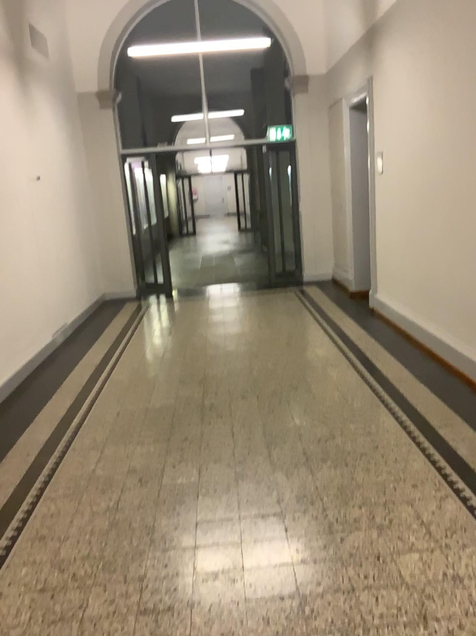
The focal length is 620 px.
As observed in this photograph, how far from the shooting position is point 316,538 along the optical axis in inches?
103

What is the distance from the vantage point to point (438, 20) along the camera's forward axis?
4.51 metres

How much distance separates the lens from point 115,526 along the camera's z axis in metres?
2.84

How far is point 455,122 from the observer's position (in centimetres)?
429

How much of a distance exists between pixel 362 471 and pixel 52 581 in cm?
157

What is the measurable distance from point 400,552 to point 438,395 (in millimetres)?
1812

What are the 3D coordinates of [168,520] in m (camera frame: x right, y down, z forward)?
(-0.32, 0.93, 2.85)

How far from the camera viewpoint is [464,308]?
4.44 meters

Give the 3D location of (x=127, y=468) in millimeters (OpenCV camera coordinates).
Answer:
(-608, 830, 3430)

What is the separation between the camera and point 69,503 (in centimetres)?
308

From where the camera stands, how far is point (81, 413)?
4.36 m

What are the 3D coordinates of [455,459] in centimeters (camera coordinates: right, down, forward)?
(113, 73, 319)

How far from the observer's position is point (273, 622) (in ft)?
7.00

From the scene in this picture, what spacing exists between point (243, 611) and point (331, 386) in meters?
2.43

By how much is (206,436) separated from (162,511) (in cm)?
89

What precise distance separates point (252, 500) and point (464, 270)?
2415 millimetres

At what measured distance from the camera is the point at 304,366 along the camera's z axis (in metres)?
4.98
